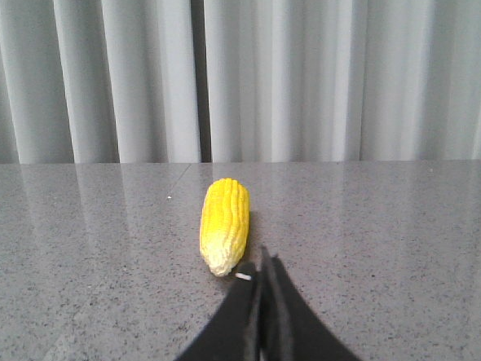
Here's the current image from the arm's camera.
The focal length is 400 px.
**Does the corn appear on the left or right relative to the tool tip?
1) left
2) right**
1

**how far do the fingers have to go forward to get to the corn
1) 21.6 cm
2) 42.5 cm**
1

